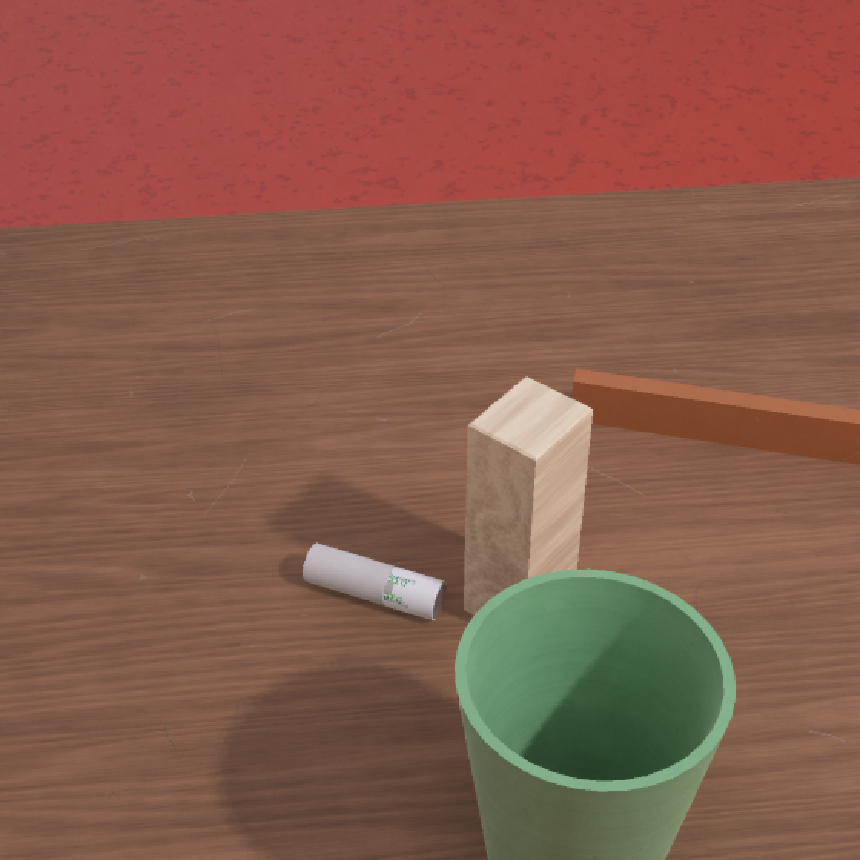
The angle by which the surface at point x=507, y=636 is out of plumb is 8°.
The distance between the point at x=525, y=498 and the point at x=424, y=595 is 6.6 centimeters.
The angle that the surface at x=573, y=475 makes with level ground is 90°.
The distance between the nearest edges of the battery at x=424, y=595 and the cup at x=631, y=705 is 7.1 centimeters.
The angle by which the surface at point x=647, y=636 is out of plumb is 7°.
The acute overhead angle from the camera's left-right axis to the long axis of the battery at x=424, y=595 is 22°.
